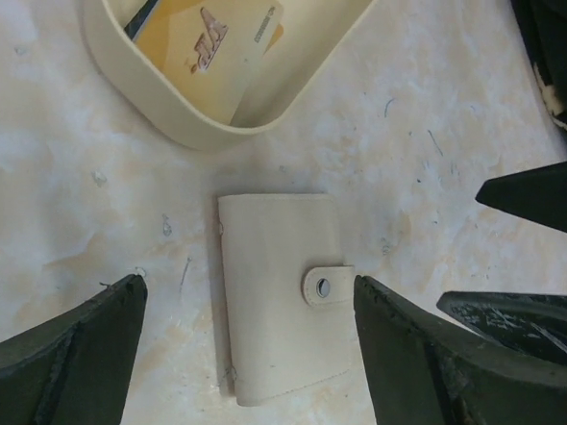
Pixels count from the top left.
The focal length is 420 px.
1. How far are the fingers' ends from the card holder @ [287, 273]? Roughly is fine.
70 millimeters
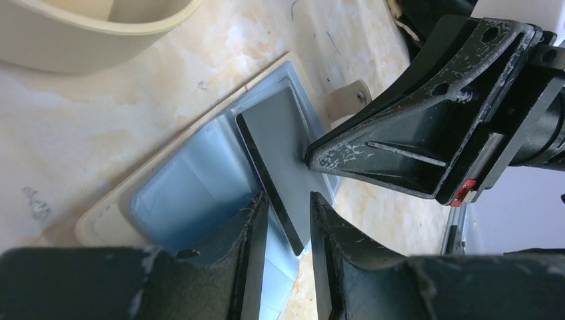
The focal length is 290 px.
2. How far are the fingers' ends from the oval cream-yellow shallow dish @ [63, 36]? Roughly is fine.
109 millimeters
